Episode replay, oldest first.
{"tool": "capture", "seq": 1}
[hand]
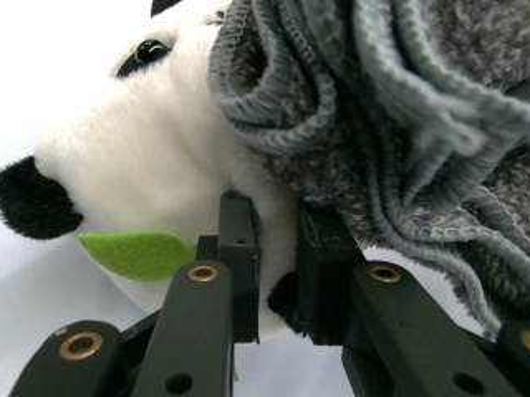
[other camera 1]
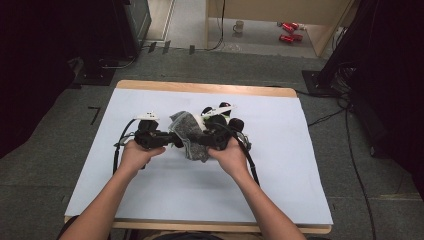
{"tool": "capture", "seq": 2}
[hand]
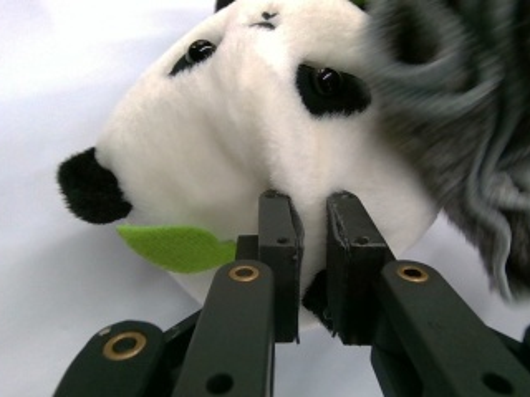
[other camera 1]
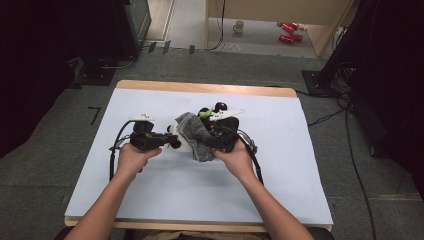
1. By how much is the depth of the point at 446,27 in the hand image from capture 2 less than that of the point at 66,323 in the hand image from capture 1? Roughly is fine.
4cm
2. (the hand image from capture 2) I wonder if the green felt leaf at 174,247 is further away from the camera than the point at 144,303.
no
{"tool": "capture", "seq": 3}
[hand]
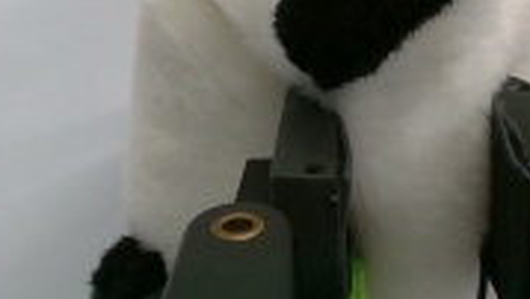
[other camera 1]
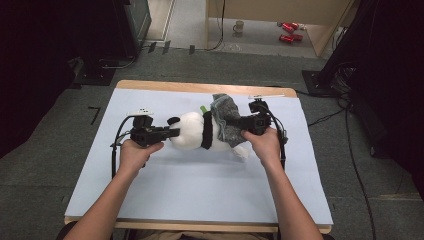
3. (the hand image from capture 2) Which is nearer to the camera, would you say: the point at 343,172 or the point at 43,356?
the point at 343,172
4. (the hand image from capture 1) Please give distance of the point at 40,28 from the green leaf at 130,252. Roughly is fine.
22cm
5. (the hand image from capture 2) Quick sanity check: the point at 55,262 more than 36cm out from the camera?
no
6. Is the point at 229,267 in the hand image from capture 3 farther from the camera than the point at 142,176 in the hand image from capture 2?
no
